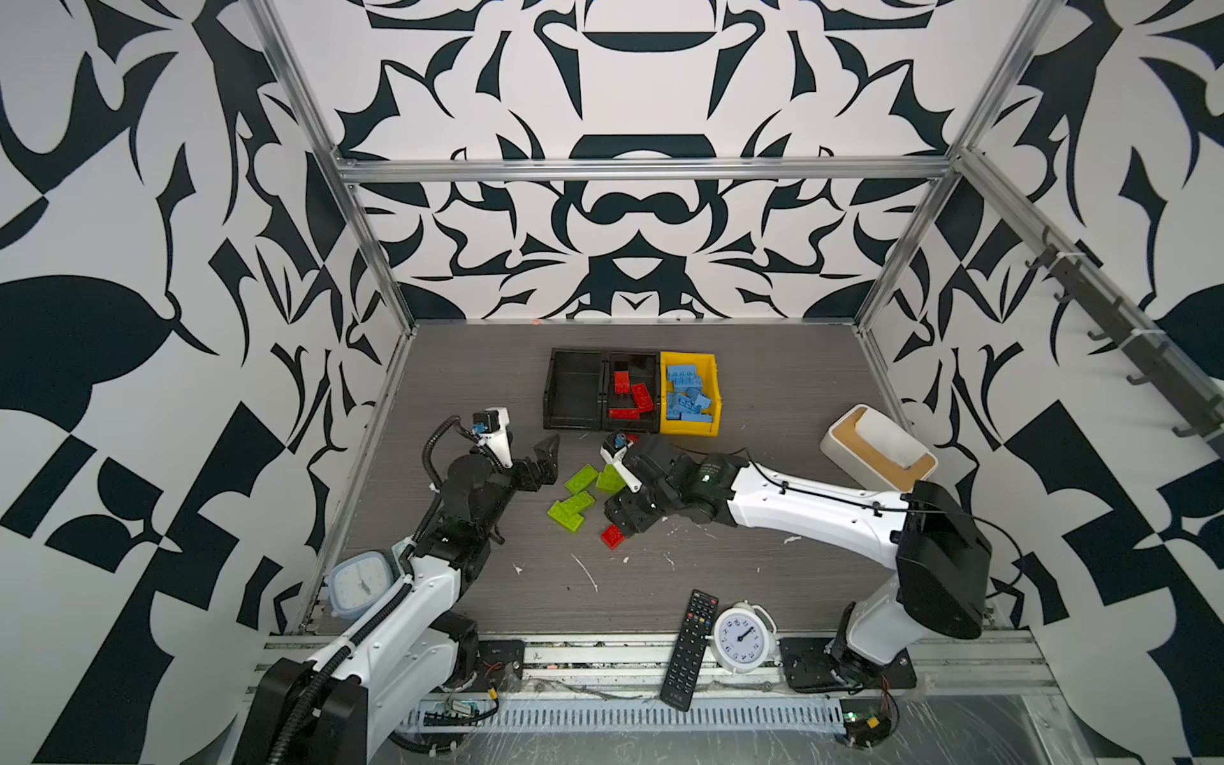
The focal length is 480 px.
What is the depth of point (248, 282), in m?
0.746
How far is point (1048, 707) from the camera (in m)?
0.727
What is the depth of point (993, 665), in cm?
77.2
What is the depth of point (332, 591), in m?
0.786
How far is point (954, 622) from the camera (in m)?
0.453
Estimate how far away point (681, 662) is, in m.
0.744
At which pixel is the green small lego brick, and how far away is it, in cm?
(584, 477), 95.9 cm
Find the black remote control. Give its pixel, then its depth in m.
(699, 616), 0.792 m
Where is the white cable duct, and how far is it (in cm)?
(501, 715), 71.7 cm
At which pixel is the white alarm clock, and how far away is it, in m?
(743, 639), 0.759 m
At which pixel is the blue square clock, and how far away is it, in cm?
(354, 580), 80.9 cm
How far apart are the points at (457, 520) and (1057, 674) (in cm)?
94.8
